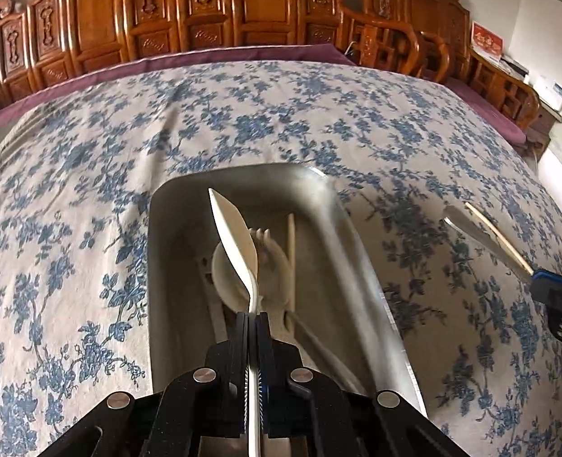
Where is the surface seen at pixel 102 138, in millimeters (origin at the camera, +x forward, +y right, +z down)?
(299, -231, -125)

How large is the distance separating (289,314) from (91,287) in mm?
151

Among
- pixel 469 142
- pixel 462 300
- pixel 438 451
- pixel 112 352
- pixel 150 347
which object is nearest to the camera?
pixel 438 451

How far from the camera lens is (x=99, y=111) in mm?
350

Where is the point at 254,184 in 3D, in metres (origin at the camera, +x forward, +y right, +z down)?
(0.198, -0.019, -0.032)

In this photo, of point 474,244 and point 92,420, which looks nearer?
point 92,420

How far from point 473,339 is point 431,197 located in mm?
160

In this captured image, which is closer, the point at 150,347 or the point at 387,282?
the point at 150,347

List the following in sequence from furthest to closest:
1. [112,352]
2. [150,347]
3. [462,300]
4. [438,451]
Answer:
[462,300] > [112,352] > [150,347] > [438,451]

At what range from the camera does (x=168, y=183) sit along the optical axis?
173 millimetres

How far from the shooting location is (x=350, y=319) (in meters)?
0.181

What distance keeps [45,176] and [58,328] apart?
21.6 cm

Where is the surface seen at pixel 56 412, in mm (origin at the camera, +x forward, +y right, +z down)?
(109, -150, 123)

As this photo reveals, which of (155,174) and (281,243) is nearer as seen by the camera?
(281,243)

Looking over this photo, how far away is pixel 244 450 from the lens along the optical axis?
0.393 ft

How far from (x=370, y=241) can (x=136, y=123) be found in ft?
1.066

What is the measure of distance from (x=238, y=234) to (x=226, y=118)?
0.836 ft

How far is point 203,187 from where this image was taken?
0.616 ft

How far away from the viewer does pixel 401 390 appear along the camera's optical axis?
116 mm

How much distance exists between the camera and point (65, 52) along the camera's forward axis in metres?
0.733

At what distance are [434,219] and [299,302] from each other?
17.3 centimetres

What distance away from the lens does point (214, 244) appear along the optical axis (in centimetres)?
20.7

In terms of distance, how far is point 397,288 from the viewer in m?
0.202
